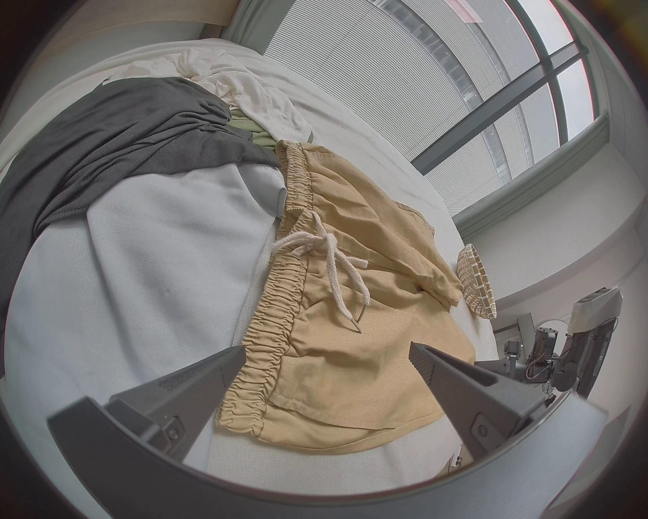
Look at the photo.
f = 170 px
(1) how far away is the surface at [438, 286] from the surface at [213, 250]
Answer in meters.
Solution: approximately 0.318 m
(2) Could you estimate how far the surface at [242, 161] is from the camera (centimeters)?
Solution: approximately 14.3 cm
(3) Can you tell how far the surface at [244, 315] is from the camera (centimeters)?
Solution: approximately 12.0 cm
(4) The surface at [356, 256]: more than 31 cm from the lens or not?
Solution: no
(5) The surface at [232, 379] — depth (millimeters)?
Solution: approximately 71 mm
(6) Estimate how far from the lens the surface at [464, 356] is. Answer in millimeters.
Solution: approximately 268 mm
